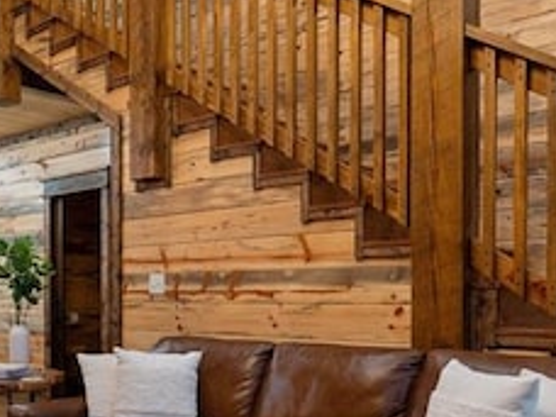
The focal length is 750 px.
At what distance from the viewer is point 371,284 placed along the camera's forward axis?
341 cm

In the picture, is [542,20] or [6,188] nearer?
[542,20]

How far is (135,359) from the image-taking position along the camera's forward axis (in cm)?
332

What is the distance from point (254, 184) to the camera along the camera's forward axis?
12.4ft

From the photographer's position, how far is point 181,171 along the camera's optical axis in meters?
4.09

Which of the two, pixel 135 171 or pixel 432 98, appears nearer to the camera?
pixel 432 98

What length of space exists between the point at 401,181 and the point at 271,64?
32.3 inches

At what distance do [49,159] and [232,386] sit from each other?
13.7 ft

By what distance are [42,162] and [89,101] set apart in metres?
2.51

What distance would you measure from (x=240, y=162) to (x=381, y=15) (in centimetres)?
94

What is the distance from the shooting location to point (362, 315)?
3428 mm

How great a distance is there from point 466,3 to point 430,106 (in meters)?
0.40

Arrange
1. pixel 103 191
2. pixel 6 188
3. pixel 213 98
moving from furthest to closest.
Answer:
pixel 6 188 → pixel 103 191 → pixel 213 98

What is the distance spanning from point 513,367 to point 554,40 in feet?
5.90

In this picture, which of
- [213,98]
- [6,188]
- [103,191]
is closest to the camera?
[213,98]

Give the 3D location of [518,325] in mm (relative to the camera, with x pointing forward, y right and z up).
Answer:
(3217, 918, -480)

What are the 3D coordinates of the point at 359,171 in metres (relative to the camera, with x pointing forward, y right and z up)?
(3.35, 0.31, 0.14)

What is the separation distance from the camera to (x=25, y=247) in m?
4.64

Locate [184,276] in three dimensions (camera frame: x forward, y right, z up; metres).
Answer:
(4.06, -0.52, -0.37)

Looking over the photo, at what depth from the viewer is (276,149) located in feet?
12.1

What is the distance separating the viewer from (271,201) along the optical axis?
372 centimetres

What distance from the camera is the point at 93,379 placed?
335 centimetres

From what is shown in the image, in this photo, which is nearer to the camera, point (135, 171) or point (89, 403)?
point (89, 403)
